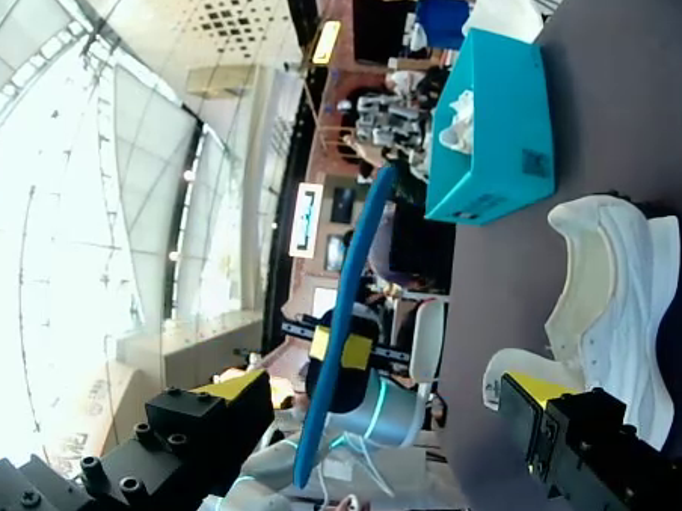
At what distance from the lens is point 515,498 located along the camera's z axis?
0.34 meters

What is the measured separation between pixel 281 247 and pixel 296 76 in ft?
13.60

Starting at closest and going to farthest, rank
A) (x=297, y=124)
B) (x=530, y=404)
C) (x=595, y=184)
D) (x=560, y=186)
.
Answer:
1. (x=530, y=404)
2. (x=595, y=184)
3. (x=560, y=186)
4. (x=297, y=124)

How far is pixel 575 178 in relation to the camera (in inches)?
13.26

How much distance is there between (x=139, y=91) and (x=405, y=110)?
14.636ft

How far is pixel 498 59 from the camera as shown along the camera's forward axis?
409 mm

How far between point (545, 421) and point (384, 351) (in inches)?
9.97

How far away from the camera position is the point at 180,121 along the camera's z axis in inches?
211.38

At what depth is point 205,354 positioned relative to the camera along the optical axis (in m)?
6.18

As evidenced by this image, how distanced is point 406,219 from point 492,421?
1440 millimetres

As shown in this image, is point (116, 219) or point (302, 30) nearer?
point (116, 219)

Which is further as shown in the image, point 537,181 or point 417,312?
point 417,312

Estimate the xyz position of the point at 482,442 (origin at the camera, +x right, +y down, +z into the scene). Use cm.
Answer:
(27.7, 38.8, 52.3)

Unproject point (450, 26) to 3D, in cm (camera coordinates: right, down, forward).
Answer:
(92.0, -214.1, 225.0)

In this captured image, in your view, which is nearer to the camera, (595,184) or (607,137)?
(607,137)

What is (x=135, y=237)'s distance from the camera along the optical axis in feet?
15.38

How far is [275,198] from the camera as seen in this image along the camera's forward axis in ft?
24.70

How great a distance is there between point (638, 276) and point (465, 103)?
1.751 feet

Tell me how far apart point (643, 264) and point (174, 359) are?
6455 mm

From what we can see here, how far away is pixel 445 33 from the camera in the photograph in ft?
7.62

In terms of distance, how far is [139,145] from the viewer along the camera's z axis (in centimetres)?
445.2

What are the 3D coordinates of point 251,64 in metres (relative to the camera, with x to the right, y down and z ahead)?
(-2.088, -4.120, 5.828)

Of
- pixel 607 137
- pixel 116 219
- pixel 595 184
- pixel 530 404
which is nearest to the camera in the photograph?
pixel 530 404
